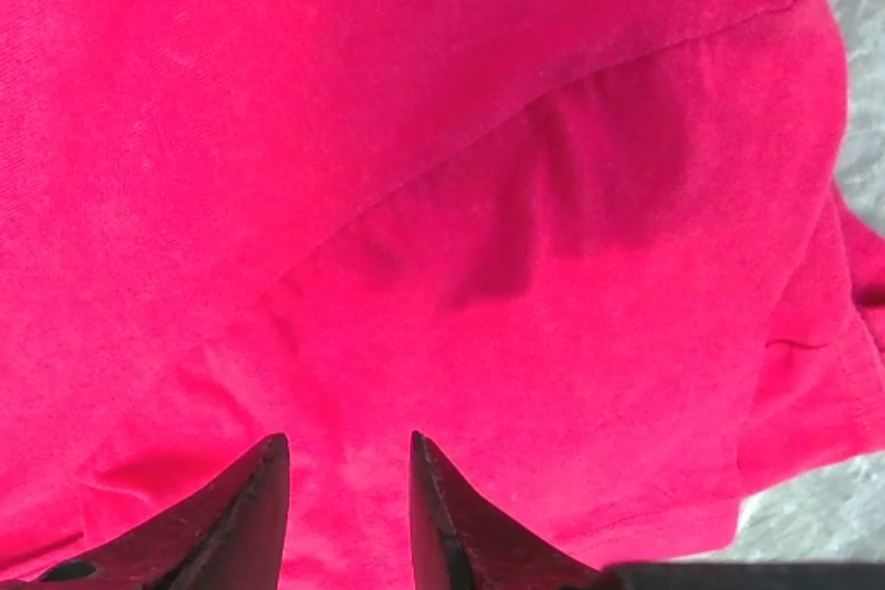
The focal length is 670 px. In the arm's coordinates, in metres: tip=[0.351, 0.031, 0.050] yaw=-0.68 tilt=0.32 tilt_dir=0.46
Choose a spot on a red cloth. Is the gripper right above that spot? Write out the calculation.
Red cloth: pixel (147, 220)
Where the gripper would land: (335, 372)
Gap right in the image ~ -0.040 m
Gap up in the image ~ 0.045 m
Image right, in the arm's axes = (cos(yaw), sin(yaw)) = (cos(-0.68), sin(-0.68)) = (0.778, -0.629)
Image up, in the arm's axes = (-sin(yaw), cos(yaw)) = (0.629, 0.778)
Move = gap right * image right + gap up * image up = -0.040 * (0.778, -0.629) + 0.045 * (0.629, 0.778) = (-0.003, 0.060) m
Target = tip + move = (0.351, 0.031) + (-0.003, 0.060) = (0.348, 0.091) m
Length of the move = sqrt((-0.003)**2 + 0.060**2) = 0.060 m
Lined up (within 0.02 m)? 0.060 >= 0.02, so no
